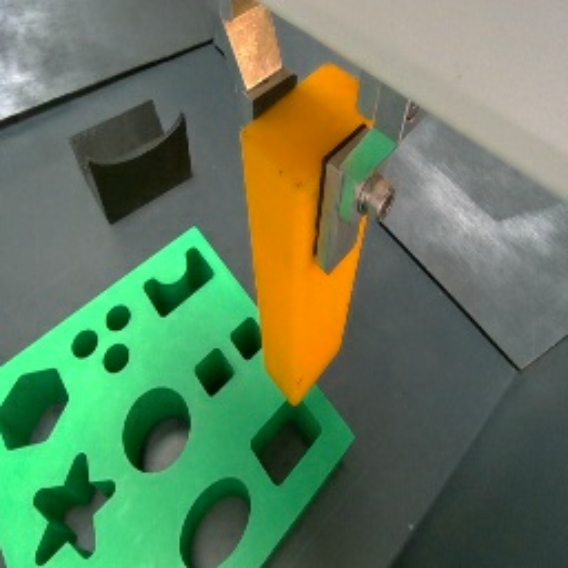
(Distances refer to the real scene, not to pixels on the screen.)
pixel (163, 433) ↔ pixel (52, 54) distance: 48.4 centimetres
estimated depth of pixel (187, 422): 32.8 centimetres
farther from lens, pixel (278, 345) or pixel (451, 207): pixel (451, 207)
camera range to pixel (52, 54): 52.6 centimetres
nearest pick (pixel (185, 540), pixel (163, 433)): pixel (185, 540)
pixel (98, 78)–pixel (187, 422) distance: 46.6 centimetres
